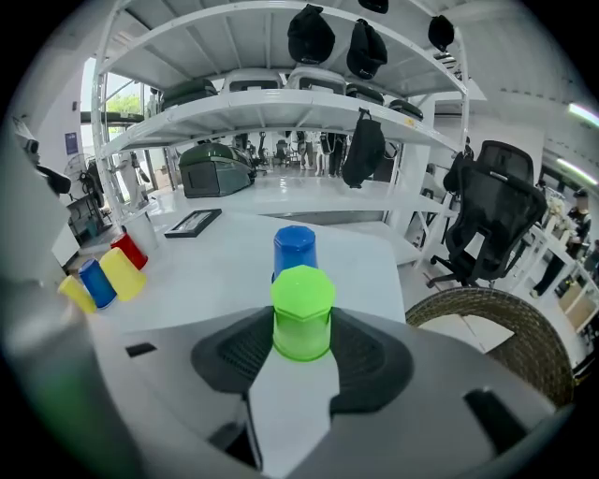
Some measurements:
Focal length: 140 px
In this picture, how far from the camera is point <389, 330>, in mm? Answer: 64 mm
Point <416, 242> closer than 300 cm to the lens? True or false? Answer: true
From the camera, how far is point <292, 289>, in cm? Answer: 10.9 cm
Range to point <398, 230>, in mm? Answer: 1405 mm
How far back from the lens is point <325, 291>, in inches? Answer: 4.3 in
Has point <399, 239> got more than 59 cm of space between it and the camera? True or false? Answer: true
